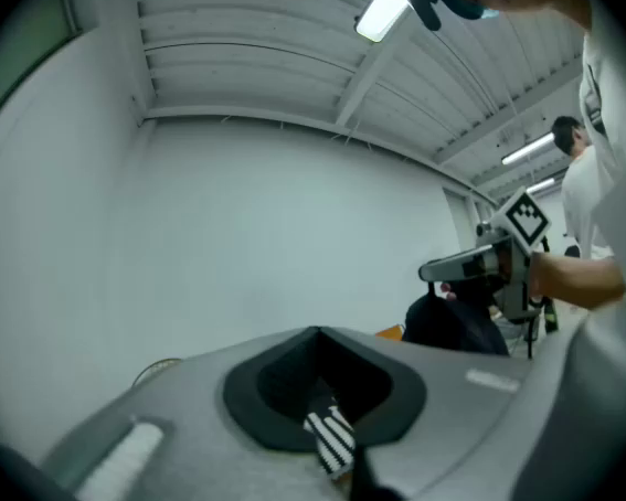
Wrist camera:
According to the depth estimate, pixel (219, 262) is 46in from the camera.
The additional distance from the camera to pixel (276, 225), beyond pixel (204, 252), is 11in.
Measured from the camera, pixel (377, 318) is 62in away.
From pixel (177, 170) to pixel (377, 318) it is 94in.
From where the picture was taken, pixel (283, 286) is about 51in away.
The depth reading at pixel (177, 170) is 46in.
